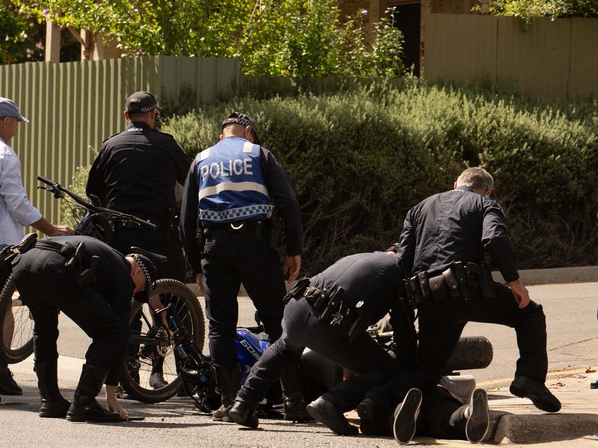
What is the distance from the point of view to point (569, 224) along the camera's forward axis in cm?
3121

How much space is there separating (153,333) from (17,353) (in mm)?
1244

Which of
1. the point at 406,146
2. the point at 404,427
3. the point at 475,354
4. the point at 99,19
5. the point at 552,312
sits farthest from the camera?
the point at 99,19

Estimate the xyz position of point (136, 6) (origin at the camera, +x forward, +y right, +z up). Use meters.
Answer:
(35.12, -2.32, 3.11)

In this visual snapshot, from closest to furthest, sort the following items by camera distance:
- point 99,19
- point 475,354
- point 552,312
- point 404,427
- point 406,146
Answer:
point 404,427 → point 475,354 → point 552,312 → point 406,146 → point 99,19

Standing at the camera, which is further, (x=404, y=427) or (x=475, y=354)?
(x=475, y=354)

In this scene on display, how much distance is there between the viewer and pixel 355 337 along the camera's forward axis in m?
13.3

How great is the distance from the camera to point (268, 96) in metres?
31.3

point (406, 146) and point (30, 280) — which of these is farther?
point (406, 146)

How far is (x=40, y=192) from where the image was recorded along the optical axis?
107 ft

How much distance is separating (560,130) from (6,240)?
15.6 m

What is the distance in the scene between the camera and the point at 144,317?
16.0 metres

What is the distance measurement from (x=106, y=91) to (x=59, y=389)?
14.2 m

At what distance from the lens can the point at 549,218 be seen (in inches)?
1221

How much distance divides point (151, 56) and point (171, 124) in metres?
2.18

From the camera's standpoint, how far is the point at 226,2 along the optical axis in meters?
34.2

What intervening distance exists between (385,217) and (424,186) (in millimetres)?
663

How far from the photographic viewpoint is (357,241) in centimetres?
2929

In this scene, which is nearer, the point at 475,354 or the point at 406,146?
the point at 475,354

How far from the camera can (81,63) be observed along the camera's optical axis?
31.6 m

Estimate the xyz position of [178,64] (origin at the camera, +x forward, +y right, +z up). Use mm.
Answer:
(29990, -1474, 1952)

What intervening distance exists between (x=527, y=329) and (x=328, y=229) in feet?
50.8

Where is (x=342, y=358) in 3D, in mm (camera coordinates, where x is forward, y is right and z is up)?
(13676, 244, -755)
